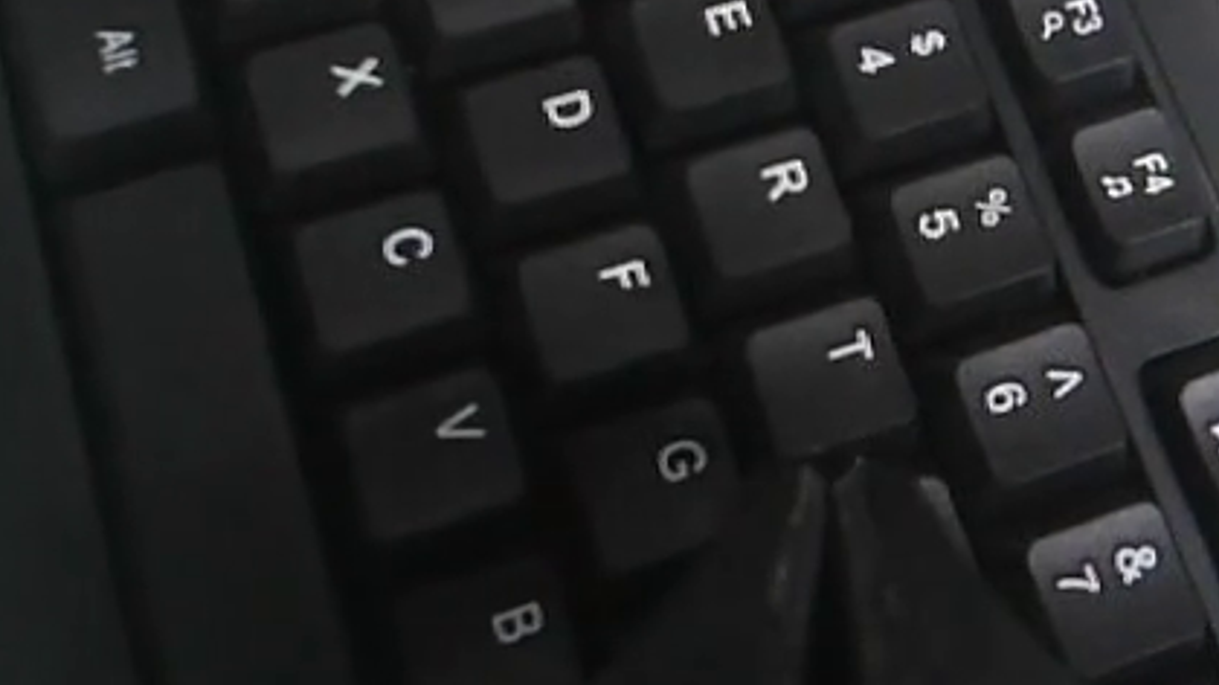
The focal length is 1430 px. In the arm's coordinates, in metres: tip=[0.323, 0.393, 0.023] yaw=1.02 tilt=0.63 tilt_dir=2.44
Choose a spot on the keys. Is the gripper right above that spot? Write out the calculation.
Keys: at (552, 158)
Going straight down, the gripper lands at: (803, 640)
Error right in the image ≈ -0.027 m
Error up in the image ≈ 0.047 m
Image right, in the arm's axes = (cos(yaw), sin(yaw)) = (cos(1.02), sin(1.02)) = (0.523, 0.852)
Image up, in the arm's axes = (-sin(yaw), cos(yaw)) = (-0.852, 0.523)
Move = error right × image right + error up × image up = -0.027 × (0.523, 0.852) + 0.047 × (-0.852, 0.523) = (-0.054, 0.002) m
Target = tip + move = (0.323, 0.393) + (-0.054, 0.002) = (0.269, 0.395) m
Length of the move = √((-0.054)² + 0.002²) = 0.054 m
Lined up (within 0.02 m)? 0.054 ≥ 0.02, so no
